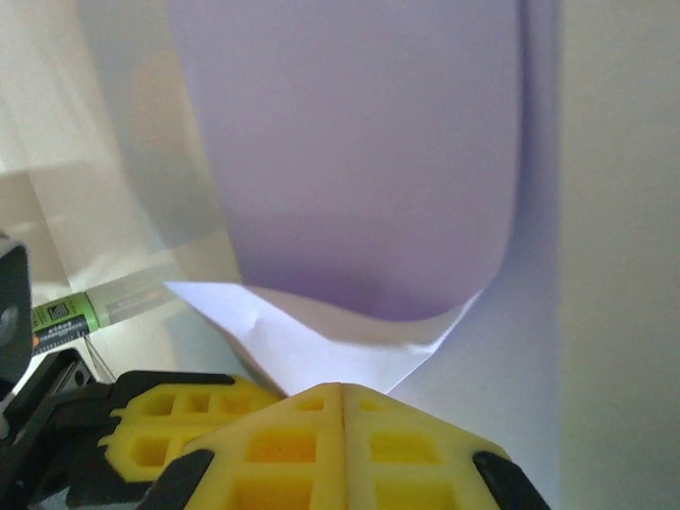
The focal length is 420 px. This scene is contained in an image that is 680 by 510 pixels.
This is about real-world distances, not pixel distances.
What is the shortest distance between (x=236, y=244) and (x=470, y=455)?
10.0cm

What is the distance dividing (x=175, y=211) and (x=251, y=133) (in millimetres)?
76

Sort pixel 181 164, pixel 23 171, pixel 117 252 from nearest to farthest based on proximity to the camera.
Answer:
pixel 181 164 → pixel 117 252 → pixel 23 171

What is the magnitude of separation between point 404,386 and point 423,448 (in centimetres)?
2.7

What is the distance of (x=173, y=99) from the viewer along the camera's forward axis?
0.456 ft

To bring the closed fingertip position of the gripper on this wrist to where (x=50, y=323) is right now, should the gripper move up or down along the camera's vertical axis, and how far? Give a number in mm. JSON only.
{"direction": "down", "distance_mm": 39}

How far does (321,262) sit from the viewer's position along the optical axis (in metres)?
0.106

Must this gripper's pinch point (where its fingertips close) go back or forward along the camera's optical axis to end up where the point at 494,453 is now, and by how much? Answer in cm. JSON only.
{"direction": "back", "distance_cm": 3.1}

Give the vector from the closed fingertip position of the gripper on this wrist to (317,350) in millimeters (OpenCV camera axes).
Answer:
(-6, -11, 6)

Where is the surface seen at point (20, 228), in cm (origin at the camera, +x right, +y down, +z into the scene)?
(-43.3, -3.6, 56.3)

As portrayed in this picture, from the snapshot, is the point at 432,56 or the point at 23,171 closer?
the point at 432,56

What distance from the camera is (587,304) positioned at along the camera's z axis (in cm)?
6.0

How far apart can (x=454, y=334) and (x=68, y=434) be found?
0.390 ft

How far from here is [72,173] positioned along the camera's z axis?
310 mm

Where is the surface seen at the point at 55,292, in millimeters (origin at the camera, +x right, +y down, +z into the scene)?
(-412, 55, 603)

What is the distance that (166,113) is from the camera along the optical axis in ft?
0.483

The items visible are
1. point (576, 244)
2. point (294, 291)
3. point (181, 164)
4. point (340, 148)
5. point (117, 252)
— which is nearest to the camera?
point (576, 244)

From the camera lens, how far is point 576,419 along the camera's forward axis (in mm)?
67

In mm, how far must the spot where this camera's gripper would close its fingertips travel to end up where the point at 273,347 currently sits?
29

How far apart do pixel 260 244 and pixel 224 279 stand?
0.038m

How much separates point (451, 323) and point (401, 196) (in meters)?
0.026

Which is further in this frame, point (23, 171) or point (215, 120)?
point (23, 171)

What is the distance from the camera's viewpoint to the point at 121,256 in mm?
275

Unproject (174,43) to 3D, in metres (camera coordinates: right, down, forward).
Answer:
(-0.049, -0.064, 0.126)

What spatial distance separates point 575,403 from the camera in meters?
0.067

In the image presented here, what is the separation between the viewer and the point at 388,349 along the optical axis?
8.6 cm

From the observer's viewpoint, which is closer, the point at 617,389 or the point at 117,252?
the point at 617,389
